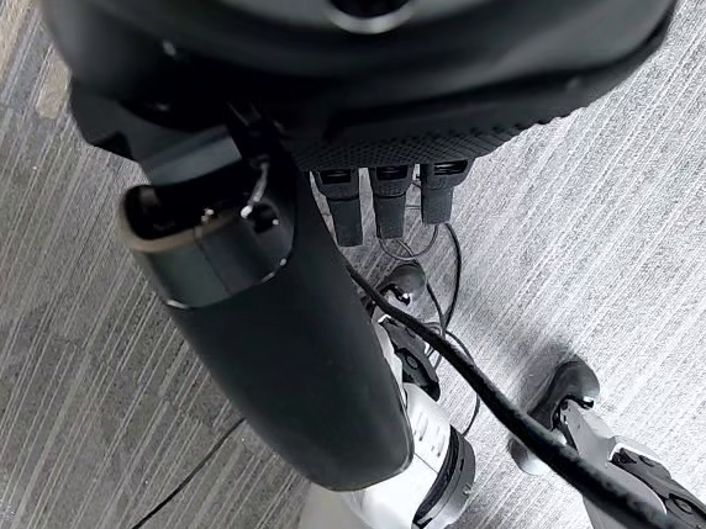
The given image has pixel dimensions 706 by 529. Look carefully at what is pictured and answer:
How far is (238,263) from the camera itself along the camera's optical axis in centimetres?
6.3

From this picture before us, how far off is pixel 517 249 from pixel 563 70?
1.886 feet

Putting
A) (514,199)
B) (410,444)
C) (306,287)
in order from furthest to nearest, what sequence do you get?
(514,199), (410,444), (306,287)

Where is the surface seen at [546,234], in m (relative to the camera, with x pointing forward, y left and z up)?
(0.574, -0.295, 0.045)

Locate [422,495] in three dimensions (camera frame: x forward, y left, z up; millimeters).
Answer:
(242, -46, -153)

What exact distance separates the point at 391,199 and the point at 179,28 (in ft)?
0.383

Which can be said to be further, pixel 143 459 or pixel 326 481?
pixel 143 459

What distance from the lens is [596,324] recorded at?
0.583 m

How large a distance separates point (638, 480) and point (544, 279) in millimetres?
280

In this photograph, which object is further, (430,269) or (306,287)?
(430,269)

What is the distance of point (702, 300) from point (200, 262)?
2.463 ft

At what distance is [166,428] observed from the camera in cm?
67.7

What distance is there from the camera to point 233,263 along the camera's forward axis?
0.063 metres

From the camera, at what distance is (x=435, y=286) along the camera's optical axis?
60.2cm

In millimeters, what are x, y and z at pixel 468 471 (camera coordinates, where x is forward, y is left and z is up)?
(300, -95, -170)

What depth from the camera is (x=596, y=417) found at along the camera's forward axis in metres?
0.583

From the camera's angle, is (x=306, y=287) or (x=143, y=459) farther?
(x=143, y=459)

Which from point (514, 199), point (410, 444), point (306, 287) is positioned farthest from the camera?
point (514, 199)

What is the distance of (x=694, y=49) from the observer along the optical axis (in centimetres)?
51.9

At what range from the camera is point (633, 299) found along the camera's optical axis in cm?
57.4

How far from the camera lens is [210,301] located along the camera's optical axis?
0.213ft

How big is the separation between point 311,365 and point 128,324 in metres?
0.706

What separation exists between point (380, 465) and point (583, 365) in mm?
628
